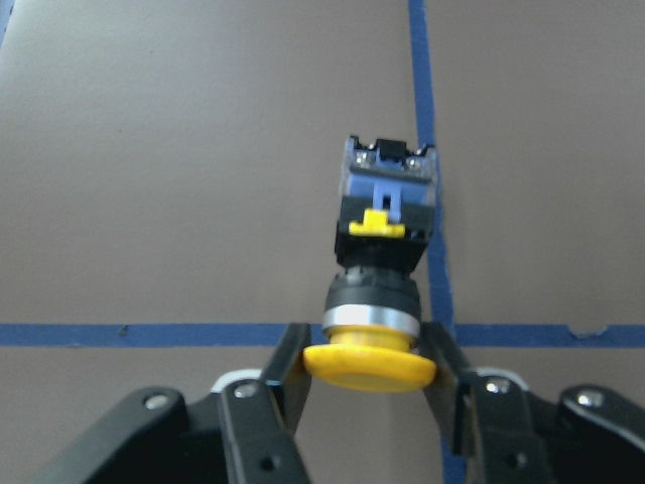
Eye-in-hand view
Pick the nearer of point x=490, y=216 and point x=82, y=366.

point x=82, y=366

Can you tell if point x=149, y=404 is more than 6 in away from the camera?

no

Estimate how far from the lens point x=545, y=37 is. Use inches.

10.5

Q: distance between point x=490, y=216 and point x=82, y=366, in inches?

7.2

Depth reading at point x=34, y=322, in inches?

7.5

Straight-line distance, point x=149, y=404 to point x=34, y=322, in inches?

4.7

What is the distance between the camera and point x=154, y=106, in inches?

9.5

